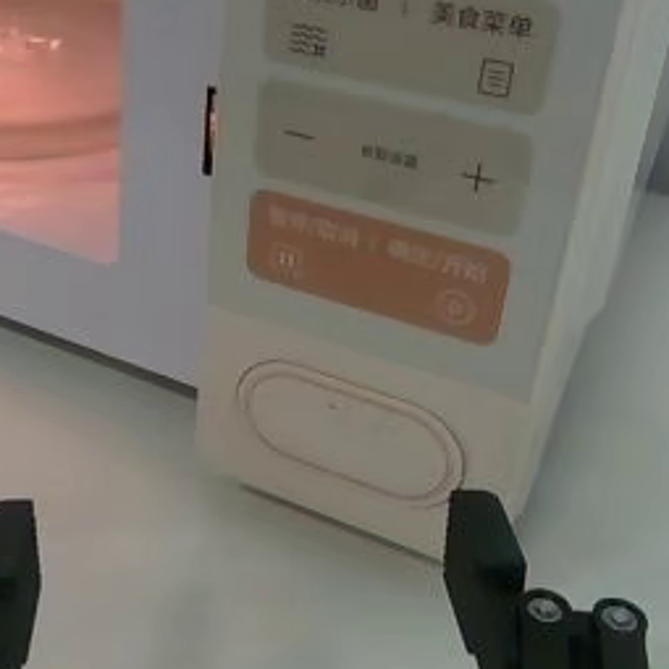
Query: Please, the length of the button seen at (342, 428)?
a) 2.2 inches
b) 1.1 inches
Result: a)
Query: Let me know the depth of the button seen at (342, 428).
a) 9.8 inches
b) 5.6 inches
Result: a)
